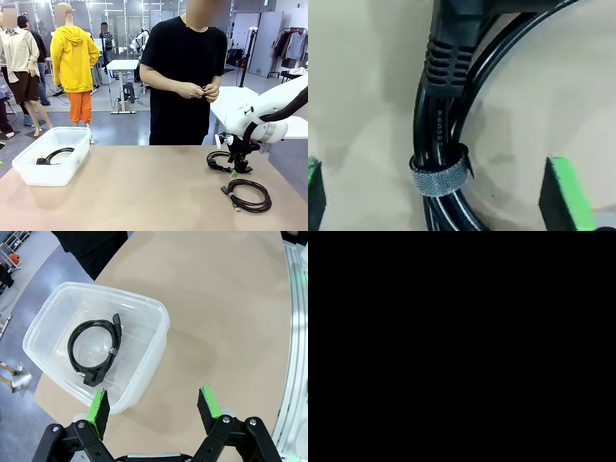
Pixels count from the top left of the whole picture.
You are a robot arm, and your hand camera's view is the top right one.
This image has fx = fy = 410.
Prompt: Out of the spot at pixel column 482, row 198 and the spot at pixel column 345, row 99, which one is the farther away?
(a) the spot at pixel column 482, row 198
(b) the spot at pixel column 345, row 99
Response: a

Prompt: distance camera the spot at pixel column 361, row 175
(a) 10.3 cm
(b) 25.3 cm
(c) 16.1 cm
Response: c

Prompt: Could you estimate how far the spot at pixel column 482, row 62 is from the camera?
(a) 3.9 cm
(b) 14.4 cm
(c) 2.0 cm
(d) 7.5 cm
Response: b

